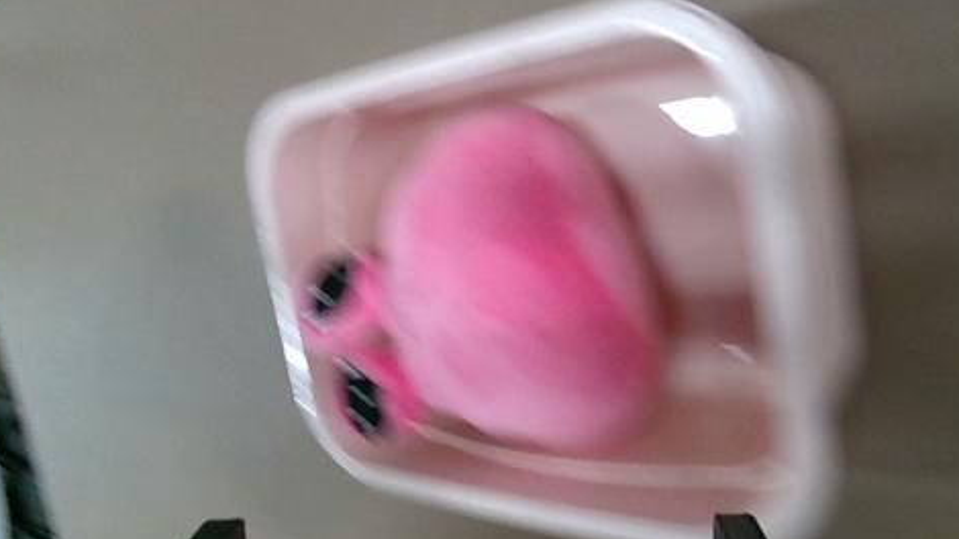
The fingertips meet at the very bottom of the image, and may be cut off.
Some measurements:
The gap from the gripper tips to the toy is around 0.249 metres.
